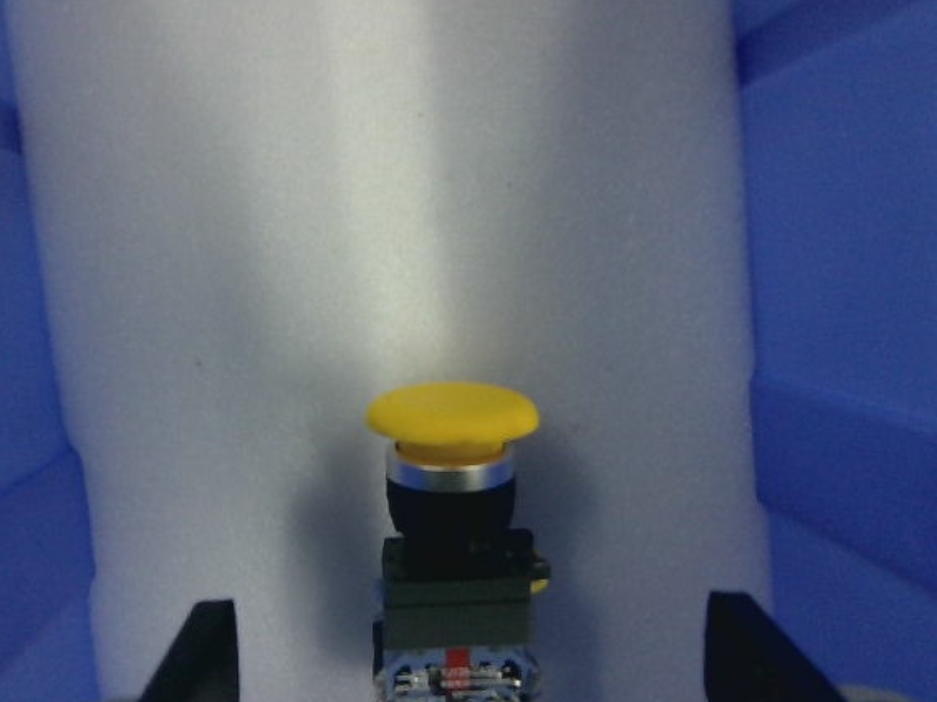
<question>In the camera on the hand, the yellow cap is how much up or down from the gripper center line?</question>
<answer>Up: 0.038 m</answer>
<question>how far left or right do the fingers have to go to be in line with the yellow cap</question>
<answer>Left: 0.005 m</answer>
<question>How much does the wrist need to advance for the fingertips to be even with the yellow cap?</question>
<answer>0.013 m</answer>
